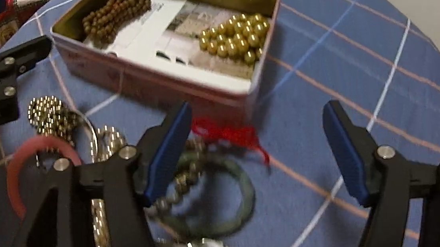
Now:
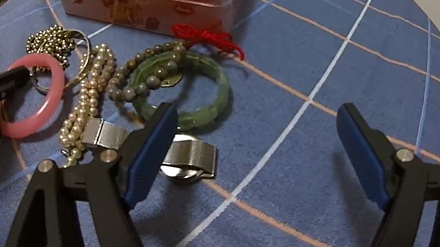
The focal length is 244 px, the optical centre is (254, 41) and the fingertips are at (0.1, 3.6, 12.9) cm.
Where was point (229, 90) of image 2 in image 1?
[253, 196]
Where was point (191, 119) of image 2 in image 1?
[215, 229]
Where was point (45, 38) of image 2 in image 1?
[47, 110]
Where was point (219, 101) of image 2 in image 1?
[242, 210]
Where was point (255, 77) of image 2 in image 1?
[279, 174]
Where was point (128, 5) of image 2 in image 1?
[136, 84]
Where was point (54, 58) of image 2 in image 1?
[58, 139]
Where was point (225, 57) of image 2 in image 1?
[247, 149]
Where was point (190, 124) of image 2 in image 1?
[214, 232]
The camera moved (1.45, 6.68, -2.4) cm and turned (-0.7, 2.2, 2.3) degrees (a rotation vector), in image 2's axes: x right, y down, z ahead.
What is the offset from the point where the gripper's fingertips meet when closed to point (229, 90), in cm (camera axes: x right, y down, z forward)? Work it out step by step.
Match in image 1: (253, 196)
Lens distortion: too large to triangulate
Estimated depth ≈ 16.1 cm
Right of the camera = (x − centre x) × depth / focal length = (229 − 254) × 16.1 / 244 = -1.6 cm
Down from the camera = (y − centre y) × depth / focal length = (90 − 41) × 16.1 / 244 = 3.2 cm
From the fingertips = (right, down, depth) − fingertips = (-1.6, 3.2, 16.1) − (0.1, 3.6, 12.9) = (-1.7, -0.4, 3.2) cm
Between the fingers? no
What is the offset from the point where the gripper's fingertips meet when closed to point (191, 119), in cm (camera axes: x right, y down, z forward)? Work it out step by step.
Match in image 1: (215, 229)
Lens distortion: too large to triangulate
Estimated depth ≈ 13.7 cm
Right of the camera ≈ -3.8 cm
Down from the camera ≈ 4.6 cm
From the fingertips = (right, down, depth) − fingertips = (-3.8, 4.6, 13.7) − (0.1, 3.6, 12.9) = (-3.9, 1.0, 0.8) cm
Between the fingers? maybe
